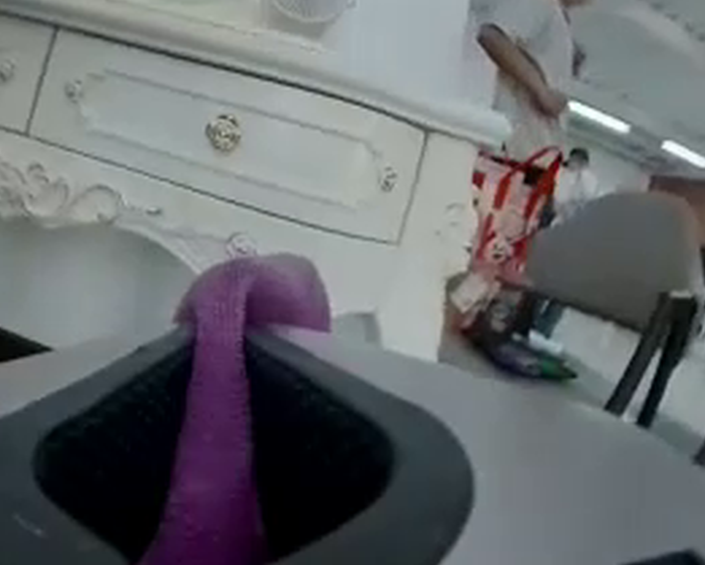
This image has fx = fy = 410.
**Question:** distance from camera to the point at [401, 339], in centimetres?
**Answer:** 46.8 centimetres, roughly.

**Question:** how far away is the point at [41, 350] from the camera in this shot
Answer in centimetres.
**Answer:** It's about 78.3 centimetres away.

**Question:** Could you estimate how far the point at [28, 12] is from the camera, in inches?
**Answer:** Roughly 9.8 inches from the viewpoint.

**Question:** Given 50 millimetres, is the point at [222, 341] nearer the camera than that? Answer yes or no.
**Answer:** No

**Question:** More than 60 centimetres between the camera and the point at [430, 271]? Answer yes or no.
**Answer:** No

